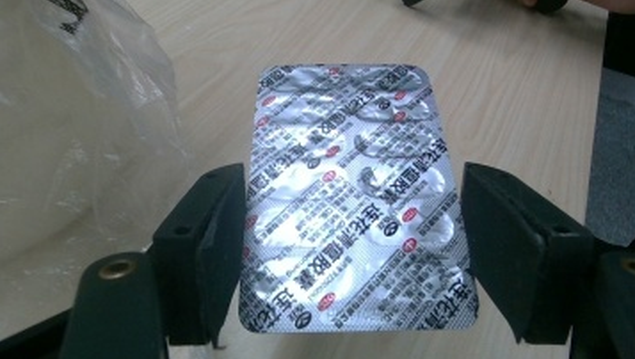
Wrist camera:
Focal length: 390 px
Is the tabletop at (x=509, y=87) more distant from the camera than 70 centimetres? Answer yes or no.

no

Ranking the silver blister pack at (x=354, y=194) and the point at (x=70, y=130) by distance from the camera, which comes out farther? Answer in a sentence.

Of the silver blister pack at (x=354, y=194) and the point at (x=70, y=130), the one with the larger depth is the point at (x=70, y=130).

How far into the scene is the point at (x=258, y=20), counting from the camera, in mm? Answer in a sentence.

Seen from the camera, the point at (x=258, y=20) lies at a depth of 285 millimetres.

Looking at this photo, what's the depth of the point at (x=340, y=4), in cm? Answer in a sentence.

The range from the camera to the point at (x=340, y=4) is 31.2 centimetres.

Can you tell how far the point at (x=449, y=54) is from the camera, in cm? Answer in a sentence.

Seen from the camera, the point at (x=449, y=54) lies at a depth of 28.7 centimetres.

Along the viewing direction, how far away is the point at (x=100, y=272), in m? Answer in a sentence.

The point at (x=100, y=272) appears at a camera distance of 0.065 metres.

